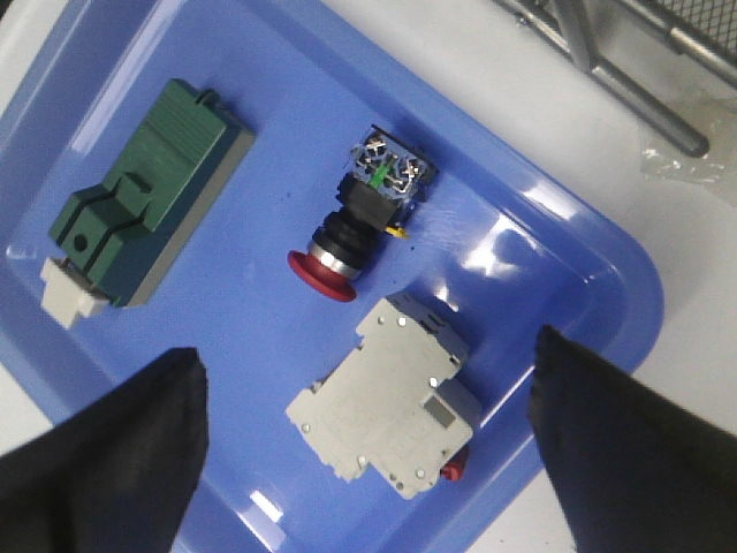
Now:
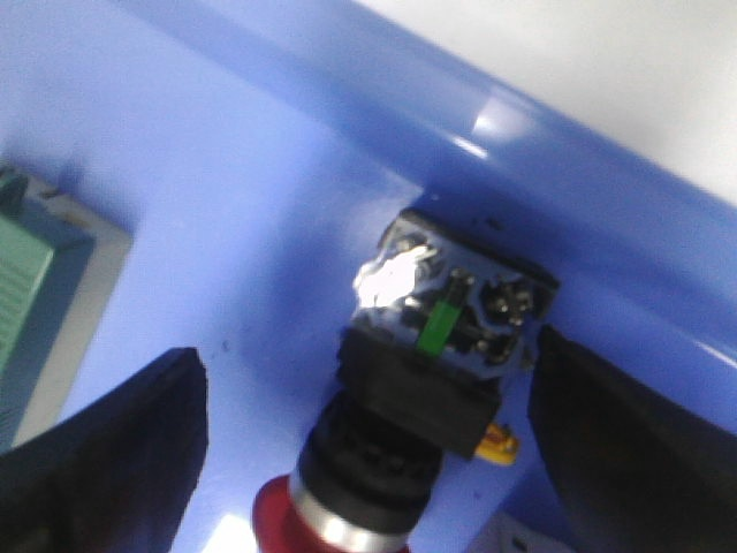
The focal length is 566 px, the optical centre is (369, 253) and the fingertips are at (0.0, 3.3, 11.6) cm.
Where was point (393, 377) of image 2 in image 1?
[358, 191]
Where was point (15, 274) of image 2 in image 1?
[207, 134]
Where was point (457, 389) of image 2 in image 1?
[382, 199]
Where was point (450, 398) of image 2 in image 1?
[379, 203]
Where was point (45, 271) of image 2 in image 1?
[220, 135]
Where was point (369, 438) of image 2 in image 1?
[344, 221]
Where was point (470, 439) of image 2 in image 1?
[385, 220]
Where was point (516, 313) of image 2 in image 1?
[412, 173]
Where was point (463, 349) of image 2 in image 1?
[388, 186]
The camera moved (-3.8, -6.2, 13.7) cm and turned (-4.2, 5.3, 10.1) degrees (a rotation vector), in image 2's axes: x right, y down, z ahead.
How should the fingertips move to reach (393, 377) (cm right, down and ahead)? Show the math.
In image 1: (358, 191)
Lens distortion: small
Corrected for the turn = (358, 191) rotated by (4.2, -5.3, -10.1) degrees = (291, 156)
Shift in y = 156 − 377 = -221 px
Pixels from centre = 156 − 253 = -97 px
Depth = (focal length × move down − pixels from centre × move ahead) / shift = (566 × (-6.2) − (-97) × 13.7) / (-221) = (-3509.2 − (-1328.9)) / (-221) = -2180.3 / (-221) = 9.9 cm
Right of the camera = (x − centre x) × depth / focal length = (393 − 369) × 9.9 / 566 = 0.4 cm
Down from the camera = (y − centre y) × depth / focal length = (377 − 253) × 9.9 / 566 = 2.2 cm
Offset = (right, down, depth) − fingertips = (0.4, 2.2, 9.9) − (0.0, 3.3, 11.6) = (0.4, -1.1, -1.7) cm
Between the fingers? maybe
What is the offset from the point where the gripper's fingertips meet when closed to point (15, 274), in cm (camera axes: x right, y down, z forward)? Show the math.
In image 1: (207, 134)
Lens distortion: small
Corrected for the turn = (207, 134) rotated by (4.2, -5.3, -10.1) degrees = (122, 122)
Shift in y = 122 − 274 = -152 px
Pixels from centre = 122 − 253 = -131 px
Depth = (focal length × move down − pixels from centre × move ahead) / shift = (566 × (-6.2) − (-131) × 13.7) / (-152) = (-3509.2 − (-1794.7)) / (-152) = -1714.5 / (-152) = 11.3 cm
Right of the camera = (x − centre x) × depth / focal length = (15 − 369) × 11.3 / 566 = -7.1 cm
Down from the camera = (y − centre y) × depth / focal length = (274 − 253) × 11.3 / 566 = 0.4 cm
Offset = (right, down, depth) − fingertips = (-7.1, 0.4, 11.3) − (0.0, 3.3, 11.6) = (-7.1, -2.9, -0.3) cm
Between the fingers? no
